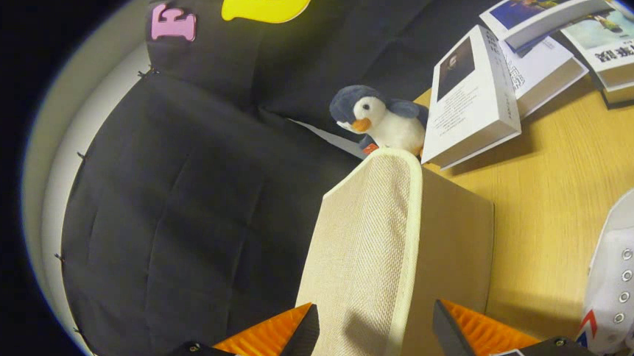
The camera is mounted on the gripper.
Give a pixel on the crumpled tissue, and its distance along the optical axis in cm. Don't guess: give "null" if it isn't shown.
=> null
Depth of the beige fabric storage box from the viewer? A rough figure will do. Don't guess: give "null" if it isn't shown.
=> 19 cm
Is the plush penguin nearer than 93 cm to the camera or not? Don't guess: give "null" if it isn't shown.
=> yes
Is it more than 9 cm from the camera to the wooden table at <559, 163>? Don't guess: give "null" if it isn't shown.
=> yes
